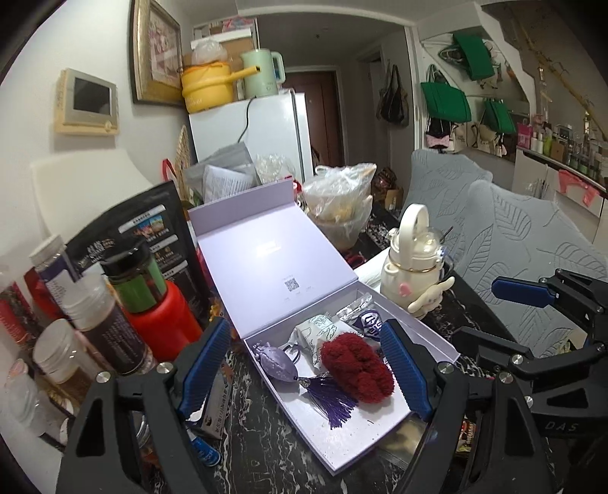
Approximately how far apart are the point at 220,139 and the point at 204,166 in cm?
42.5

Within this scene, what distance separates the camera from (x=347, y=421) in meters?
0.244

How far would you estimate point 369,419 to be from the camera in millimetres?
242

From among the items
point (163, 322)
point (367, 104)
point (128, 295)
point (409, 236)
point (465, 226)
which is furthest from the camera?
point (367, 104)

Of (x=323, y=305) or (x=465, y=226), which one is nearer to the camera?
(x=323, y=305)

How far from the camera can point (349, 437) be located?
8.82 inches

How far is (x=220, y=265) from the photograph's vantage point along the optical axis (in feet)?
1.264

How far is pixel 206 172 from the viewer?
21.27 inches

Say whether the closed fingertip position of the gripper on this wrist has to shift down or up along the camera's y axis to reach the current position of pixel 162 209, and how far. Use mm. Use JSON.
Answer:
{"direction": "up", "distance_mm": 111}

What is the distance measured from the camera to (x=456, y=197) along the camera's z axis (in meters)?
0.690

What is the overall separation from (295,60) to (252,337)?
360.2cm

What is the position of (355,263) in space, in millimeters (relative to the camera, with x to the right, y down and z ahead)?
(121, 15, 528)

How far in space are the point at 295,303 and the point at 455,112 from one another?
6.355 feet

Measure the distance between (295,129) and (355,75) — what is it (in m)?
2.721

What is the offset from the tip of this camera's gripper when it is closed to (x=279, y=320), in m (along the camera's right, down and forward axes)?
(-0.035, 0.060, 0.210)

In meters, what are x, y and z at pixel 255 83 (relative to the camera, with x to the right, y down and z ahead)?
(-0.205, -0.747, 0.788)

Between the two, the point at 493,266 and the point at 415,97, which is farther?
the point at 415,97

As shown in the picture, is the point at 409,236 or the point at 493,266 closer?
the point at 409,236

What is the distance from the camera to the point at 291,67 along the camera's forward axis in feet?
8.953

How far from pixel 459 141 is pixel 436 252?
2.021 m

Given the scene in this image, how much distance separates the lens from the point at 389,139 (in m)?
2.196

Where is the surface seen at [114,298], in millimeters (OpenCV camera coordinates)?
(-197, 43, 183)

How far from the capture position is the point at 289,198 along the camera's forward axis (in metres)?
0.491

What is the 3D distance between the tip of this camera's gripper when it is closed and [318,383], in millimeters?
208

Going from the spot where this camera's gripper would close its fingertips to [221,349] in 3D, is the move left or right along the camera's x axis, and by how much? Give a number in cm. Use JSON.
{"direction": "left", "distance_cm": 3.9}

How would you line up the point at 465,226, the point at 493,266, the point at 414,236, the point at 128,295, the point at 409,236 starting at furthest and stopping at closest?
the point at 465,226 → the point at 493,266 → the point at 414,236 → the point at 409,236 → the point at 128,295

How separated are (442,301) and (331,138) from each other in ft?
12.379
